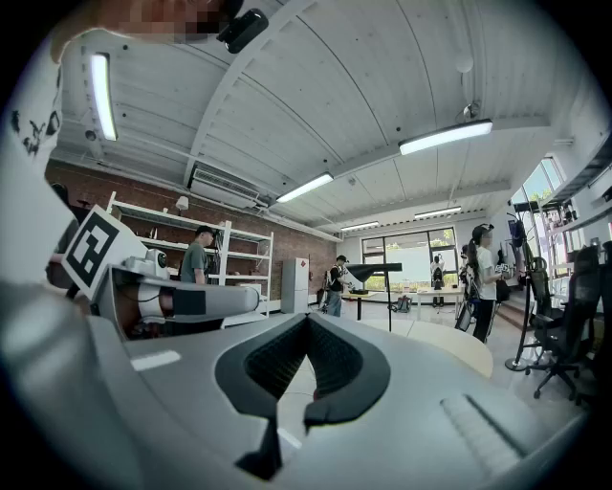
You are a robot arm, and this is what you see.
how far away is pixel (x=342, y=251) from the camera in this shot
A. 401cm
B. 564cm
B. 564cm
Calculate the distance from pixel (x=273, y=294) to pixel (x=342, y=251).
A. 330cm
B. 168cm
A. 330cm
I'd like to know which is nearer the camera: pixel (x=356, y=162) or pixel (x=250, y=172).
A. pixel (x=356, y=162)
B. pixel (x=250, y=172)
A. pixel (x=356, y=162)
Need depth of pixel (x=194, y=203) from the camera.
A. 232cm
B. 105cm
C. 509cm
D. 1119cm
A. 232cm
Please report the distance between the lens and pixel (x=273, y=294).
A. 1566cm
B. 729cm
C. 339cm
C. 339cm
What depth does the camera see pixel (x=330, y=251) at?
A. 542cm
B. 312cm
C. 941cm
A. 542cm
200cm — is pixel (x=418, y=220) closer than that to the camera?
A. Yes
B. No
B. No
